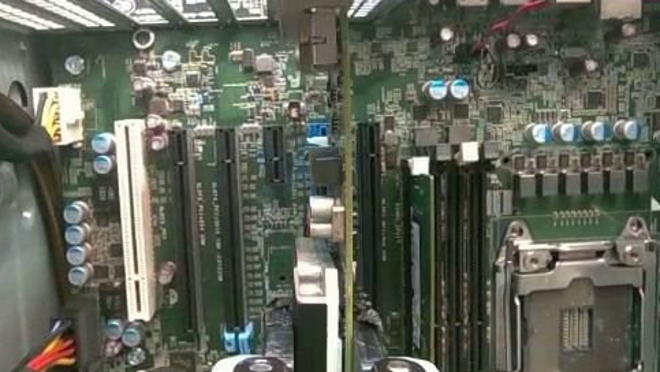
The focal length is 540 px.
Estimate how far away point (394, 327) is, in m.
0.245
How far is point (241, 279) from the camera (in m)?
0.239
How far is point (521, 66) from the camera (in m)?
0.225
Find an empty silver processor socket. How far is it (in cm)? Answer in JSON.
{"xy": [574, 317], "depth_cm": 24.6}
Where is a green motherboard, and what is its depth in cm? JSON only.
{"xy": [227, 97], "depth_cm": 23.5}
